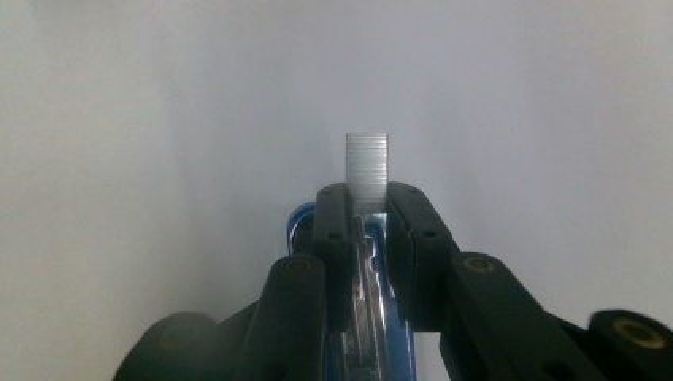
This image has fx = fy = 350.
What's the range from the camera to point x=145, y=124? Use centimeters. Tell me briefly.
18.4 cm or so.

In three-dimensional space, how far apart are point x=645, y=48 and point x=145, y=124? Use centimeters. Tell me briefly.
Straight line: 27.3 cm.

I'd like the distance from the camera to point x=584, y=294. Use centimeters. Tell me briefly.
About 17.8 cm.

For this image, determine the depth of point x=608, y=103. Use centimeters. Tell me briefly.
Around 18.5 cm.

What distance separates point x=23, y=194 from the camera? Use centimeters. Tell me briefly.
Maybe 18.1 cm.

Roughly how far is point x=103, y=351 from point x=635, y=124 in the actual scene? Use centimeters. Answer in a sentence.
It comes to 30.4 cm.

